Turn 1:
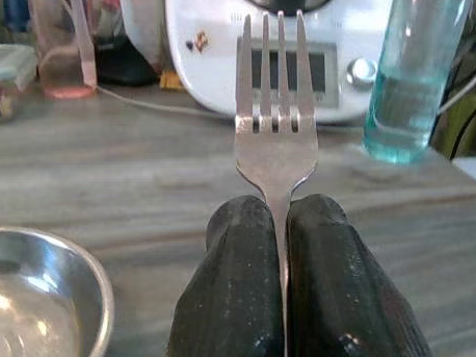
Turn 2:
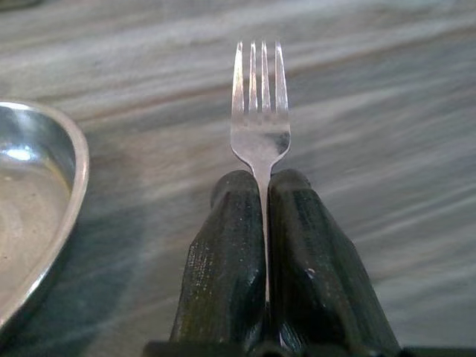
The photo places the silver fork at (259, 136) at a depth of 122 mm.
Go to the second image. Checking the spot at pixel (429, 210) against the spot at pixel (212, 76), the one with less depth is the spot at pixel (429, 210).
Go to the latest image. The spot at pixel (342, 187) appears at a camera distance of 138 mm.
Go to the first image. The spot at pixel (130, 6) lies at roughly 618 mm from the camera.
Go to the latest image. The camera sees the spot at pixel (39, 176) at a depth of 150 mm.
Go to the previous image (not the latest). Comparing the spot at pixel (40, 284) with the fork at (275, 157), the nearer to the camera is the fork at (275, 157).
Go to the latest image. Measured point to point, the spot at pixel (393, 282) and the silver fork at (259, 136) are 74 mm apart.
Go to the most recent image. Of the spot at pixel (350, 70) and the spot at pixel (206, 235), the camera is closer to the spot at pixel (206, 235).
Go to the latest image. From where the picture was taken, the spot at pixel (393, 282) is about 108 mm away.
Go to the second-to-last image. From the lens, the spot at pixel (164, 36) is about 666 mm away.
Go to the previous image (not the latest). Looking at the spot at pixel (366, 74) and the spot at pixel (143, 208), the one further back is the spot at pixel (366, 74).
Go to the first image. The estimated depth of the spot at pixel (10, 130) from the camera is 452 mm.
